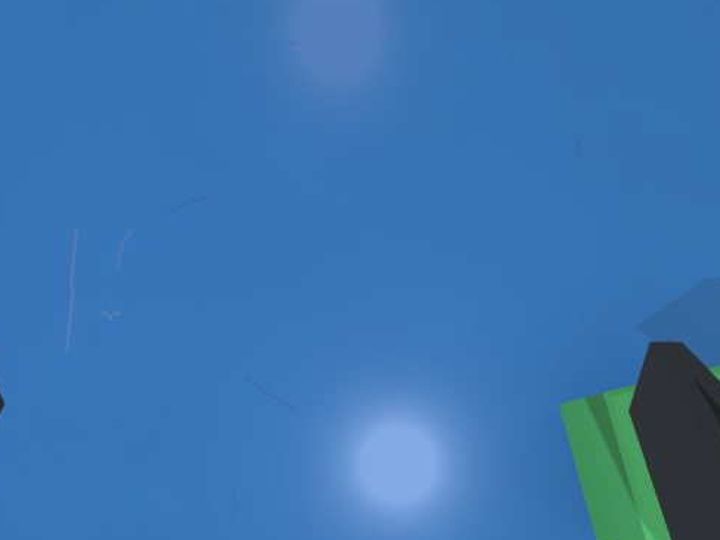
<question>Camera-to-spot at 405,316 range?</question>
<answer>0.191 m</answer>
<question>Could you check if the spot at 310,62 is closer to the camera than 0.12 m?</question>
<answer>no</answer>
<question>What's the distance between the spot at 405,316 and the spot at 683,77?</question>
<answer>0.113 m</answer>
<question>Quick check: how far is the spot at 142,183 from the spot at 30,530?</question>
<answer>0.094 m</answer>
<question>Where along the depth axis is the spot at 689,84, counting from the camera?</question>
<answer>0.212 m</answer>
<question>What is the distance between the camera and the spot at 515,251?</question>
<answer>0.196 m</answer>
